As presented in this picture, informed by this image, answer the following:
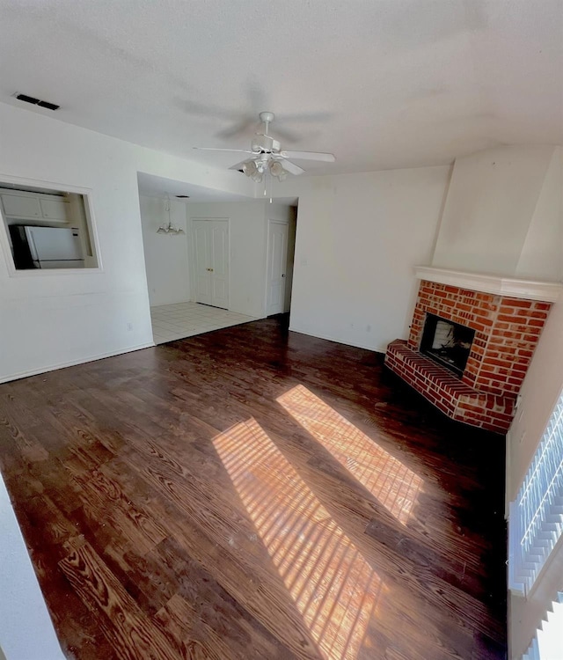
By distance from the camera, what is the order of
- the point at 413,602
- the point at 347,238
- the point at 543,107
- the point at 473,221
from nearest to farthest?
the point at 413,602 < the point at 543,107 < the point at 473,221 < the point at 347,238

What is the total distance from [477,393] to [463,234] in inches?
68.8

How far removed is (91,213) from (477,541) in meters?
4.54

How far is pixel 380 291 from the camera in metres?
4.23

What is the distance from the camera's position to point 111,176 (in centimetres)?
334

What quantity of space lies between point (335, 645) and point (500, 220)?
11.4 ft

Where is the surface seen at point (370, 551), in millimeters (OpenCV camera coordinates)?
(488, 1208, 1536)

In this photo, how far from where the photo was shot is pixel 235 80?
6.19 ft

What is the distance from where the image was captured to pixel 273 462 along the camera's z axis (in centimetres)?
211

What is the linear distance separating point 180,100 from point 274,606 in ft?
10.9

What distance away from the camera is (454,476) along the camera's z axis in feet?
6.79

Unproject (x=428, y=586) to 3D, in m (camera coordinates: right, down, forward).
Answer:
(0.73, 1.27, 1.39)

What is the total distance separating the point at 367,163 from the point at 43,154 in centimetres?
358

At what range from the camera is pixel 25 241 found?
10.2 feet

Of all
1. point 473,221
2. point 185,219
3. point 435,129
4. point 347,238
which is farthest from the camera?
point 185,219

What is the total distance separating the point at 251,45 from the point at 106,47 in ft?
2.89

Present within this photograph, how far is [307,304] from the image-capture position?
5.02 meters

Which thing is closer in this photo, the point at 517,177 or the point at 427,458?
the point at 427,458

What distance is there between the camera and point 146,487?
5.98 feet

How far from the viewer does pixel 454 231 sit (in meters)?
3.25

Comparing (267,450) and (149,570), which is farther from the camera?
(267,450)

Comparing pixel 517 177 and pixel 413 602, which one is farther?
pixel 517 177

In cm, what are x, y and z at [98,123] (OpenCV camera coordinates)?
(-185, -209, 284)
